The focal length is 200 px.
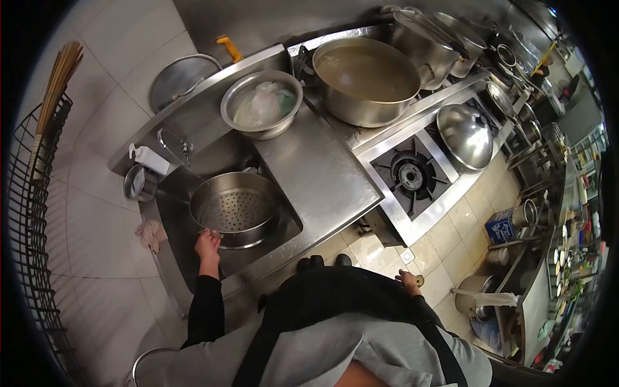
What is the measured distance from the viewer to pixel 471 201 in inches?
57.87

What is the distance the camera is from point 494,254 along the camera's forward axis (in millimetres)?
1199

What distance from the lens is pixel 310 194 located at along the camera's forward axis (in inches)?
27.18

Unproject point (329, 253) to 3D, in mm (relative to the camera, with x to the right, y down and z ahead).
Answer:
(138, 417, 1407)

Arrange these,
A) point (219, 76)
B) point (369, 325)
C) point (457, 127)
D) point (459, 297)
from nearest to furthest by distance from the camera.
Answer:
point (369, 325) → point (219, 76) → point (457, 127) → point (459, 297)

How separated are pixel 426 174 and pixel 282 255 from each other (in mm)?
722

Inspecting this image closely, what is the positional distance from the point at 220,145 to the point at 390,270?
4.718ft

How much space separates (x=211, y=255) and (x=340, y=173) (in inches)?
20.26

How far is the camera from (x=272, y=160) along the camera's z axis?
0.72 m

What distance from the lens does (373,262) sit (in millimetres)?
1416

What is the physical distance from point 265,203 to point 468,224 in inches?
69.13

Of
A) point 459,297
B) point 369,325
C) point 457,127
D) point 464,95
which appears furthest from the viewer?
point 459,297

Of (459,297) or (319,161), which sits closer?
(319,161)

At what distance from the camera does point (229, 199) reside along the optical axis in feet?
3.24

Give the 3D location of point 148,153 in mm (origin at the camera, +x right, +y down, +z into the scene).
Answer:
(-645, -171, 578)

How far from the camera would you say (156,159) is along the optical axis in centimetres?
64.4

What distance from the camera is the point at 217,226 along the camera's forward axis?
838 millimetres

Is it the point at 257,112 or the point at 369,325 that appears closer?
the point at 369,325

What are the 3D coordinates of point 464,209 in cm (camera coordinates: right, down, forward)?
(142.0, 12.5, 143.9)

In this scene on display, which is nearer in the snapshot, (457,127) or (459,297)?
(457,127)

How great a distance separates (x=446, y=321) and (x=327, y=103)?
1.88m

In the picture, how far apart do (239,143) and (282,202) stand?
387mm

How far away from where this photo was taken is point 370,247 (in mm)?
1462
